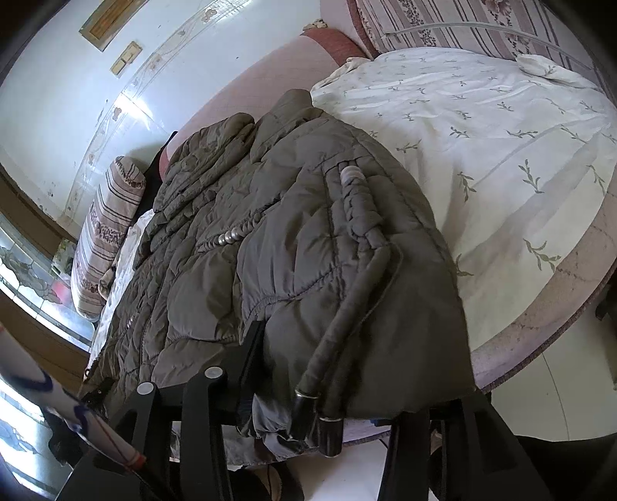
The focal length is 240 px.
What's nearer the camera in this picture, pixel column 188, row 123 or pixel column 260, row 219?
pixel column 260, row 219
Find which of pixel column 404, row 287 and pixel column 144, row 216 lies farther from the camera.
Pixel column 144, row 216 is the more distant one.
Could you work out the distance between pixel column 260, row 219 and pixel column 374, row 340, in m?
roughly 0.134 metres
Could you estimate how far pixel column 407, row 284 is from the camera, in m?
That's 0.074 metres.
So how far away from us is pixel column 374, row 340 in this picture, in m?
The depth is 0.069 metres.
